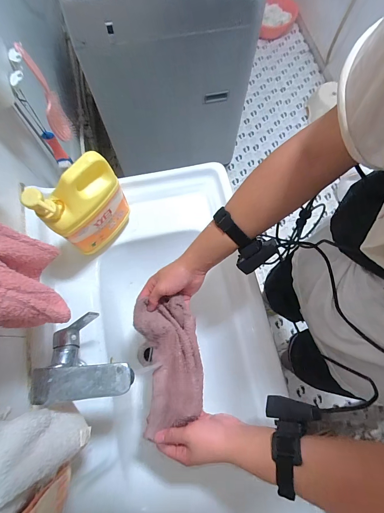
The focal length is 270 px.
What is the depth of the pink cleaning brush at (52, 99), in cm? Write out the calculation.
Edges: (18, 42), (68, 141)
Actual span across the view ≈ 24.5 cm
Span in the image = √((68 - 18)² + (141 - 42)²) = 111 px
Depth = focal length × actual span / span in the image = 270 × 24.5 / 111 = 59.6 cm
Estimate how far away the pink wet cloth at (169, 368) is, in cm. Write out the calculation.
Edges: (138, 299), (153, 441)
Actual span across the view ≈ 24.3 cm
Span in the image = √((153 - 138)² + (441 - 299)²) = 143 px
Depth = focal length × actual span / span in the image = 270 × 24.3 / 143 = 45.9 cm
